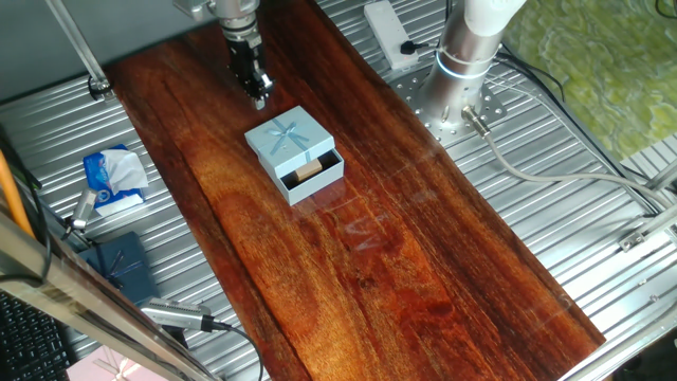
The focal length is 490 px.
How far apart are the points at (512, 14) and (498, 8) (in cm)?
3.9
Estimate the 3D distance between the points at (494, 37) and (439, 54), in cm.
13.6
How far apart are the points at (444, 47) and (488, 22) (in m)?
0.13
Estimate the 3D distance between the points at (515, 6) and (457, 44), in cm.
13.9
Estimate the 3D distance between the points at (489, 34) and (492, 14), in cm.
5.7
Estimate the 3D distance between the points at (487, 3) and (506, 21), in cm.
7.5
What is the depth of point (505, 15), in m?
0.92
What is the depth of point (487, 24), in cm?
93.7
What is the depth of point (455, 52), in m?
1.02
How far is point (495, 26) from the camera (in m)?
0.95
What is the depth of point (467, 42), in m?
0.99
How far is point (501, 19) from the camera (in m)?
0.93
